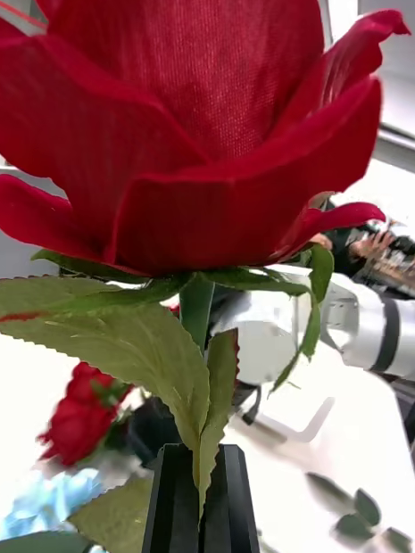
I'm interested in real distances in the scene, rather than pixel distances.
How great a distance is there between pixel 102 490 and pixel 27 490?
0.09 meters

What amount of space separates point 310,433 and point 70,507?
0.36m

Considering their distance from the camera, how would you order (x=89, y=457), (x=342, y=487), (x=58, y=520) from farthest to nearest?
(x=342, y=487) > (x=89, y=457) > (x=58, y=520)

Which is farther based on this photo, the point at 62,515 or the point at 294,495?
the point at 294,495

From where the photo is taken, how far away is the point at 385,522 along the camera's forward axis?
1.618ft

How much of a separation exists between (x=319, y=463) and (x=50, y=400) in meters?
0.42

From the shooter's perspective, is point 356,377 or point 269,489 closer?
point 269,489

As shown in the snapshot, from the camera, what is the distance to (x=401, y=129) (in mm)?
4939

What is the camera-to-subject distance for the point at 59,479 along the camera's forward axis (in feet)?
1.10

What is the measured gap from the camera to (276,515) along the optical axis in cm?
44.4

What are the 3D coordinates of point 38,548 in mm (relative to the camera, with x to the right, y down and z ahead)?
(-122, 196, 247)

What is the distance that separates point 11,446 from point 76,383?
0.10 metres

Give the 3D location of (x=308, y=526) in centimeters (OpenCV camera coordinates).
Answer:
(13.0, 32.5, 44.7)

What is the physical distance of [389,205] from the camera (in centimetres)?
237.0

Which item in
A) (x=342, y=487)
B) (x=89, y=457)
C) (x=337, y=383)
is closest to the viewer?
(x=89, y=457)

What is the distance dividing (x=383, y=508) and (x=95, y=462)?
0.43m

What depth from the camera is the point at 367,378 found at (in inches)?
34.37

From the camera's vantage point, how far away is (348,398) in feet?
2.48

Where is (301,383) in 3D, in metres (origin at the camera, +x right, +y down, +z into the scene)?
(0.198, 0.226, 0.740)

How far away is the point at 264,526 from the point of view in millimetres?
426

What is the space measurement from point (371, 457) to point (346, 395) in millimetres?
167

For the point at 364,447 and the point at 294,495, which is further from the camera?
the point at 364,447

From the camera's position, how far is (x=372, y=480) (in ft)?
1.83
